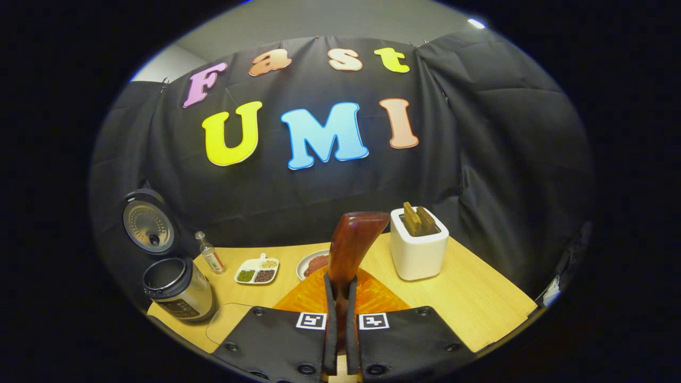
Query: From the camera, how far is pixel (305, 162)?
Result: 0.71m
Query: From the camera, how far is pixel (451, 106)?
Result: 0.65m
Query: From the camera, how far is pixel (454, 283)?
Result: 0.32m
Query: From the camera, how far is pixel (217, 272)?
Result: 0.46m
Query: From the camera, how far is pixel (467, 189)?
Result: 0.72m
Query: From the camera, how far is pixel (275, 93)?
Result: 0.62m
